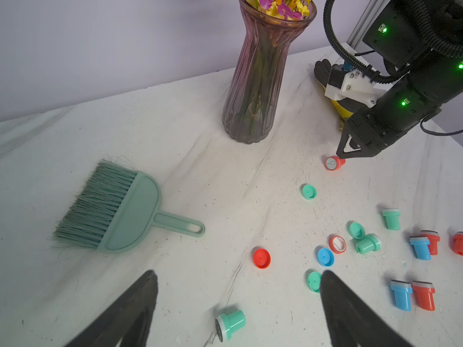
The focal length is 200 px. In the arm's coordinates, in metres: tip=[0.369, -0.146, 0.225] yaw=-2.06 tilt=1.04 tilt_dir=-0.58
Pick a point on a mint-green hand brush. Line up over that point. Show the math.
Mint-green hand brush: pixel (113, 212)
Spot straight below the gripper: (220, 295)
Error right in the image ≈ -0.163 m
Error up in the image ≈ 0.097 m
Image right, in the arm's axes = (cos(yaw), sin(yaw)) = (cos(-2.06), sin(-2.06)) = (-0.470, -0.883)
Image up, in the arm's axes = (-sin(yaw), cos(yaw)) = (0.883, -0.470)
Move = error right × image right + error up × image up = -0.163 × (-0.470, -0.883) + 0.097 × (0.883, -0.470) = (0.162, 0.098) m
New position = tip + move = (0.369, -0.146) + (0.162, 0.098) = (0.531, -0.048) m
Distance to move = √(0.162² + 0.098²) = 0.189 m
Lined up before the move (within 0.02 m)? 0.189 ≥ 0.02, so no
